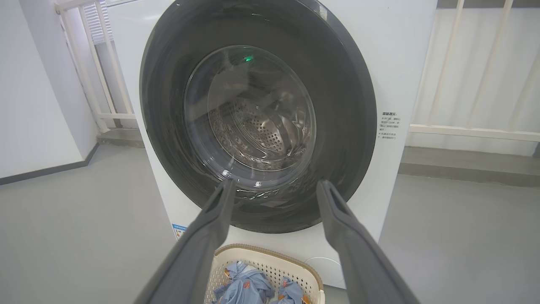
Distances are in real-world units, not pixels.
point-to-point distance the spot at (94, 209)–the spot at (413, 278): 1.23 metres.
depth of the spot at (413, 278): 0.58 metres.
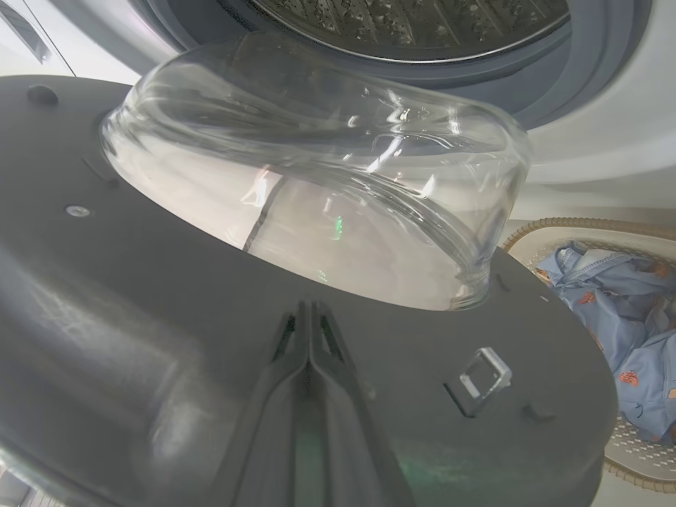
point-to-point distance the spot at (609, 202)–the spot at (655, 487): 0.27 metres.
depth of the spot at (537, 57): 0.36 metres.
